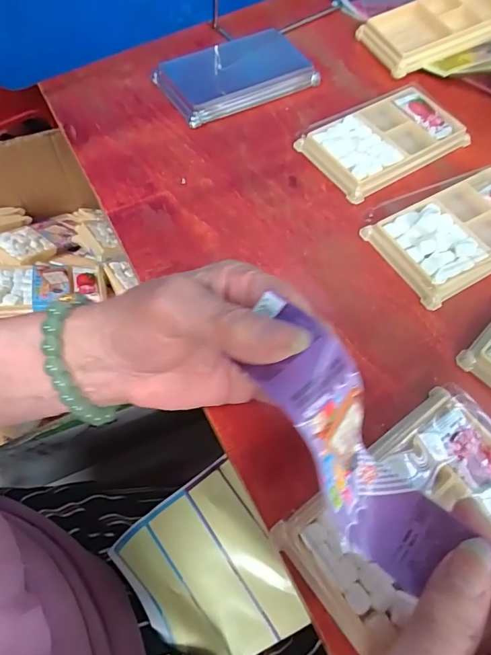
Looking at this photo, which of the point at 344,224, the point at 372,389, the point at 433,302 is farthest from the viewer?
the point at 344,224

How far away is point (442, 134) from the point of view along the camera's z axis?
1.279ft

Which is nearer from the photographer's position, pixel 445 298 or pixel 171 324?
pixel 171 324

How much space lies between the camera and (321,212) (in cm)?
34.9

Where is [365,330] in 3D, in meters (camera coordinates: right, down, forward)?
(0.080, 0.002, 0.297)

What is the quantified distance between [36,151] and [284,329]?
1.709ft

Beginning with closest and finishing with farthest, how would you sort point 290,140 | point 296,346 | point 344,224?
point 296,346 < point 344,224 < point 290,140

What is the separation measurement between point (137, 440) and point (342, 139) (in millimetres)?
458

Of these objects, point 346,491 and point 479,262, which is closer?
point 346,491

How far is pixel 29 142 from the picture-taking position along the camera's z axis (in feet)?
1.773

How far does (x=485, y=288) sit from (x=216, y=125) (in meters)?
0.261

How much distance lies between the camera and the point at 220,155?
37.1cm

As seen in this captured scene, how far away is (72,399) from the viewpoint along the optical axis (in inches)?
8.95

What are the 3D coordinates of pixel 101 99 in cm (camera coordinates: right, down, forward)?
(-13.2, -20.9, 40.6)

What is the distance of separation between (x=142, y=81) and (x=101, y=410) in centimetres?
32.3

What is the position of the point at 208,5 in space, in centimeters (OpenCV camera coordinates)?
(-4.2, -36.3, 50.0)

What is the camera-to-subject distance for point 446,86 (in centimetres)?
42.6

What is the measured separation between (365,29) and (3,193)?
475mm

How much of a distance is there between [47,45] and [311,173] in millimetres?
462

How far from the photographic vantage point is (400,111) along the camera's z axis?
402 millimetres

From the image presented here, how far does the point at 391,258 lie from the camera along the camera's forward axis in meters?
0.326

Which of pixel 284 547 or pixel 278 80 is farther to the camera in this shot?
pixel 278 80

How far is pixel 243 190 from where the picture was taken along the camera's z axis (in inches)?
14.00
